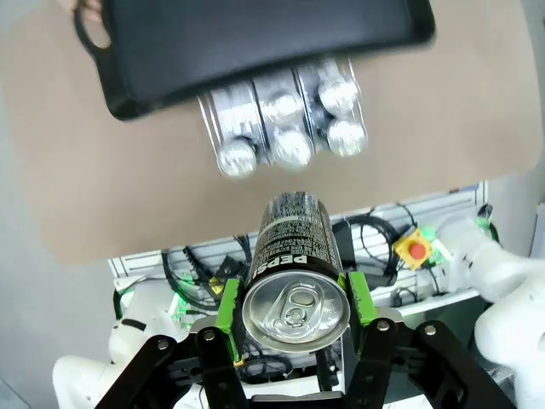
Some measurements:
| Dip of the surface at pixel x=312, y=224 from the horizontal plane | 85 degrees |
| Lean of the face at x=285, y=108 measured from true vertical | 86 degrees |
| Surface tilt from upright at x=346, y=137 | 87 degrees |
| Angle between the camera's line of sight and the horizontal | 72 degrees |
